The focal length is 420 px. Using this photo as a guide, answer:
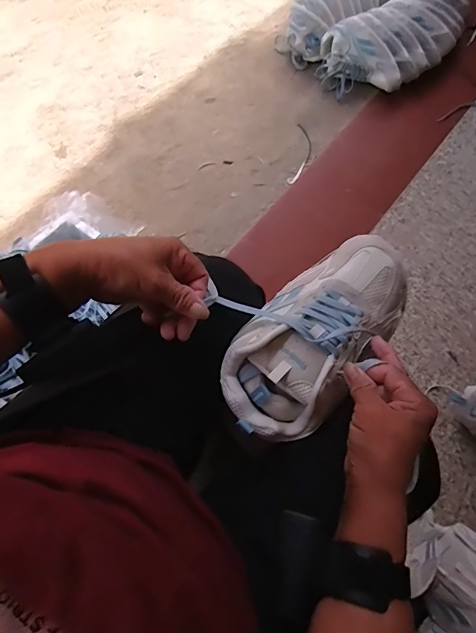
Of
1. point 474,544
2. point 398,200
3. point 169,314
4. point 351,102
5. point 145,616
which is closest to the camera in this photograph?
point 145,616

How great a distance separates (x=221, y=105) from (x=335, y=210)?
442 millimetres

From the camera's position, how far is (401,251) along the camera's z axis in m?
0.96

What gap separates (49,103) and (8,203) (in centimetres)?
30.6

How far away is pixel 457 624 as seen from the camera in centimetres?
63.3

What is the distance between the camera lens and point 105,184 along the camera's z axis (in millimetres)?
1047

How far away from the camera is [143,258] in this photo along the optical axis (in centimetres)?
35.5

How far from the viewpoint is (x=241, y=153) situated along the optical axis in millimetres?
1058

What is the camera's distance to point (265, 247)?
3.091 feet

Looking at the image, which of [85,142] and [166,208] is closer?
[166,208]

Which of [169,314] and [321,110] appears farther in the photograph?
[321,110]

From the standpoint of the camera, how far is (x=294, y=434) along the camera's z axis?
41.5 centimetres

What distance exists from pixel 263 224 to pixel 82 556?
0.80 metres

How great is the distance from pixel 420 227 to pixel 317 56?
0.55 metres

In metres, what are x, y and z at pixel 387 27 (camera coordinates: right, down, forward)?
(0.365, -0.705, 1.018)

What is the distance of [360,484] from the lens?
1.045ft

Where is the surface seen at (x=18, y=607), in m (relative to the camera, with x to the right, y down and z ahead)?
(-0.101, 0.134, 0.199)

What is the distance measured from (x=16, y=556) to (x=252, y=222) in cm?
84.3

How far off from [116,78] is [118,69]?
1.33 inches

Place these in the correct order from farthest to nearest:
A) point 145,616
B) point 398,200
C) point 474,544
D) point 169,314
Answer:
point 398,200 > point 474,544 > point 169,314 > point 145,616

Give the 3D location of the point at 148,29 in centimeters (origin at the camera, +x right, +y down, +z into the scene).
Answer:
(-26.0, -83.9, 123.8)

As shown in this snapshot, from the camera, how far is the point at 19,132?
1111mm

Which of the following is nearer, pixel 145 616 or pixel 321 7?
pixel 145 616
